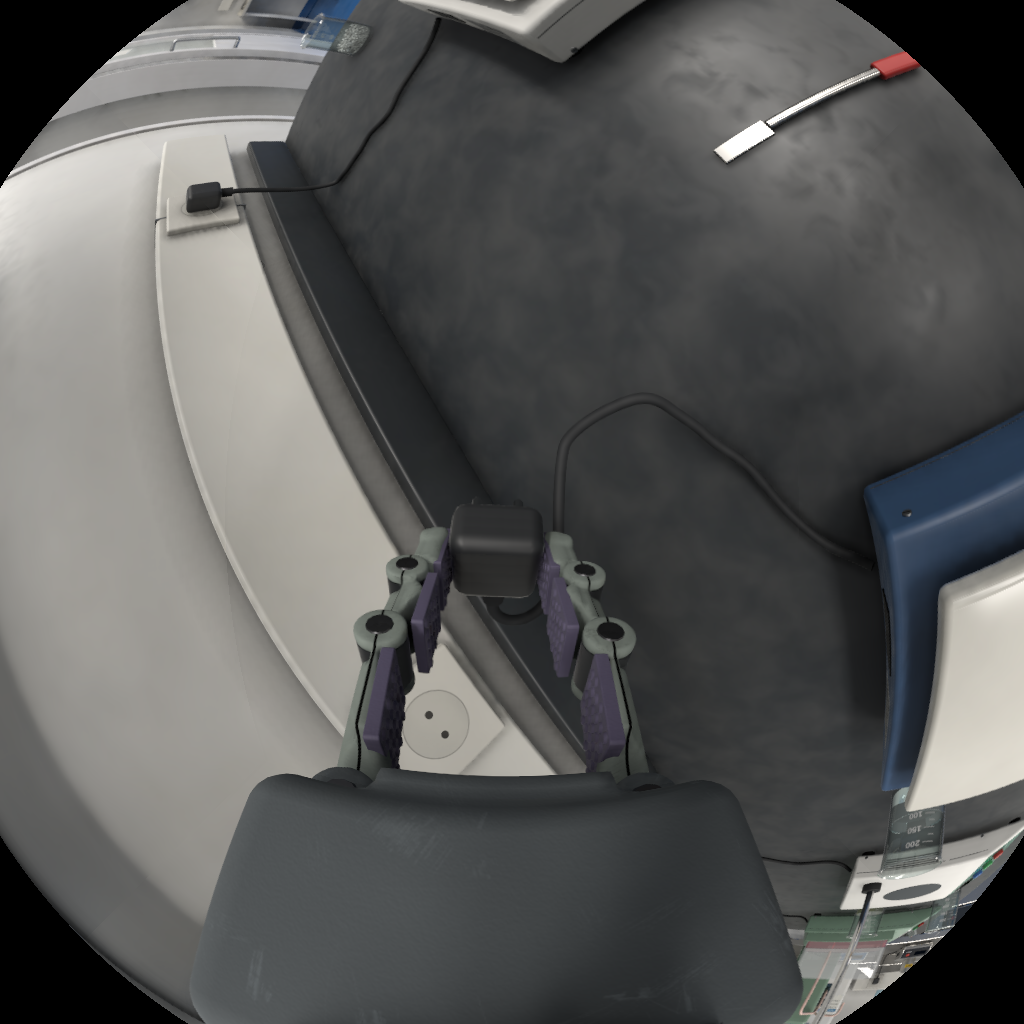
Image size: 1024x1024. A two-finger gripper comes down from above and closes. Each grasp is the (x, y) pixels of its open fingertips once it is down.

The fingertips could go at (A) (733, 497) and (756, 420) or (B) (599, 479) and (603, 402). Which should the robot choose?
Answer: A

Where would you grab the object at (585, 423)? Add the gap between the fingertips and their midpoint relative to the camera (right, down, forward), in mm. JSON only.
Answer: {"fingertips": [[721, 469], [735, 421]], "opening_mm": 31, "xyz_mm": [126, -38, 184]}

